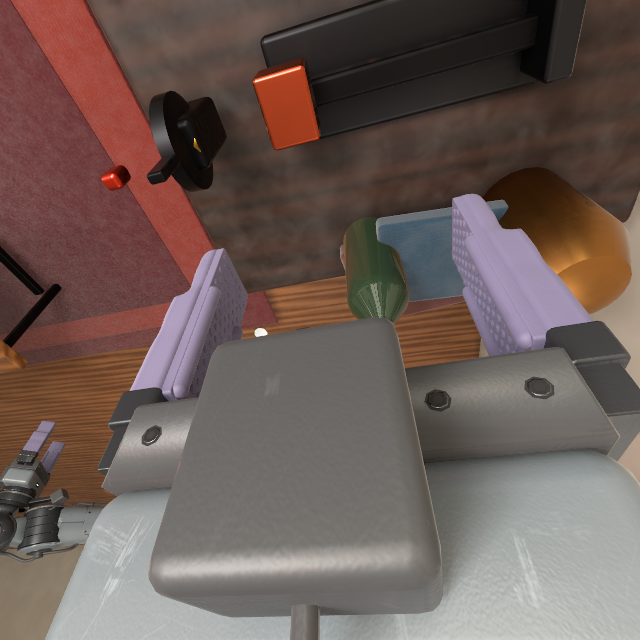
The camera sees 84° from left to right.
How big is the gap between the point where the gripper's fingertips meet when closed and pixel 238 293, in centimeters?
4.9

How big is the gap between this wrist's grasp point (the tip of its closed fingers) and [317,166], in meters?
0.441

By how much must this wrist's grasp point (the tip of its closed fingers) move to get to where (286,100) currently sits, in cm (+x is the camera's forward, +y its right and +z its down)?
(24.2, -4.6, -21.6)

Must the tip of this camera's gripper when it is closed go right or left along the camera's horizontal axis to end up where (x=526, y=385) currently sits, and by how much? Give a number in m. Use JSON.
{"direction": "right", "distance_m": 0.030}

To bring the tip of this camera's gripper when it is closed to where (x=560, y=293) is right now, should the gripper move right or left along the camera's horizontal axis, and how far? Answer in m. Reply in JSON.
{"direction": "right", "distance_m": 0.053}

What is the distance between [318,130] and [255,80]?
0.278ft

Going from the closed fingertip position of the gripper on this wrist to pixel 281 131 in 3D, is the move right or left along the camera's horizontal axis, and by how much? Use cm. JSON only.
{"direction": "left", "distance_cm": 5.4}

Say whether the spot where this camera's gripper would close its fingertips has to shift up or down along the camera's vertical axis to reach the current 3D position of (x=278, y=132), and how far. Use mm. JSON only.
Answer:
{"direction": "up", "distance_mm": 192}

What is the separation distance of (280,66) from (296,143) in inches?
3.11

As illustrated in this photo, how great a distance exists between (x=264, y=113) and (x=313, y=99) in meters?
0.061

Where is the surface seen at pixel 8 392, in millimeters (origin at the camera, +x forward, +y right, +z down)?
(2449, -2149, 500)

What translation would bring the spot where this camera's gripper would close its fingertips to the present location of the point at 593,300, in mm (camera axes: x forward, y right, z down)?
(270, 319, 7)

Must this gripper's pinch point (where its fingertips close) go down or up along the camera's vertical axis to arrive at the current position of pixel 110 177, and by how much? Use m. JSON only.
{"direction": "up", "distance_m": 0.117}

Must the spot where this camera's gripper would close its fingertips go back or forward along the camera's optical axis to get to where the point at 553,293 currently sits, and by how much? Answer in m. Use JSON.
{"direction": "back", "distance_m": 0.065}

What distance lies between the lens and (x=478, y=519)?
51 mm

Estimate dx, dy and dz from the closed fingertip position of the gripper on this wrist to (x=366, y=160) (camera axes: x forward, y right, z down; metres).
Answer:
(0.383, 0.062, -0.212)

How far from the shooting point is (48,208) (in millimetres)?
1449

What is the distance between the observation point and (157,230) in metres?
1.517

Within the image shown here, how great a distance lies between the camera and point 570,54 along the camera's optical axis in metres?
0.373

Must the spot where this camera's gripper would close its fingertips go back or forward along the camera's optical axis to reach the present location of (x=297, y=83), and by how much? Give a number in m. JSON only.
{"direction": "forward", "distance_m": 0.231}
